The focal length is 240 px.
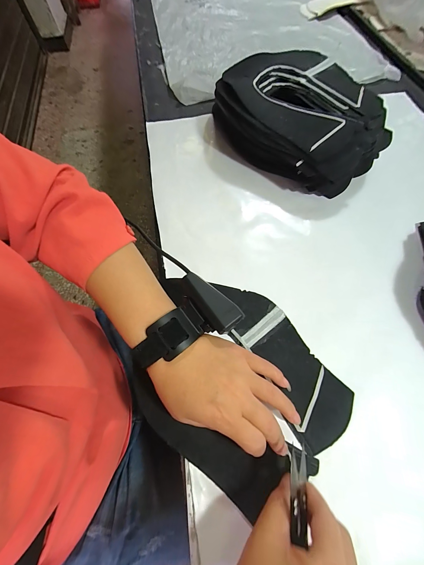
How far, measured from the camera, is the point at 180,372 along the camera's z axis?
20.4 cm

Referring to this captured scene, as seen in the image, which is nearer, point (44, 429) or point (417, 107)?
point (44, 429)

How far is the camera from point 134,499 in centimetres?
31.1

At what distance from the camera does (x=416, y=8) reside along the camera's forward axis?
541mm

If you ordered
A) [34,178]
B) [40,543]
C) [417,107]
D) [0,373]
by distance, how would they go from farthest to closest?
[417,107] > [40,543] > [34,178] > [0,373]

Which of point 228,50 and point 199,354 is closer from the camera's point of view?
point 199,354

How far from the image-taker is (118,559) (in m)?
0.295

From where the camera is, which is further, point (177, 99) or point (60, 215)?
point (177, 99)

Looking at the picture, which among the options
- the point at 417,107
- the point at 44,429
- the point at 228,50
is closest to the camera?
the point at 44,429

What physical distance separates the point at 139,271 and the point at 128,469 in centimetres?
28.5

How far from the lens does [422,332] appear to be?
11.06 inches

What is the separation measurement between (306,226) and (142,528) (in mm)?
453

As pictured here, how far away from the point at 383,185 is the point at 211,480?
47.5 cm

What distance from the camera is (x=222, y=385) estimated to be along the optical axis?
209 millimetres

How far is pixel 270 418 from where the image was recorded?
21.7 cm

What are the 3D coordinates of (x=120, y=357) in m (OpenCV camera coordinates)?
(-0.149, 0.123, 0.391)

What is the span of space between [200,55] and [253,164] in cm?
41.7

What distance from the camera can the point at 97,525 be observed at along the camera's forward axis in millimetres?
296

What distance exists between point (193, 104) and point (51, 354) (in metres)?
0.526

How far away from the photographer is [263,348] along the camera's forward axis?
0.279 meters

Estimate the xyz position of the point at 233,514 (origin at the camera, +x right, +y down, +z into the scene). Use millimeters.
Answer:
(20, 215, 223)

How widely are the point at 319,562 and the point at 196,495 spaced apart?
11.2cm

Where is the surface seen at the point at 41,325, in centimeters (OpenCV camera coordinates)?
(-14.5, 3.6, 20.4)
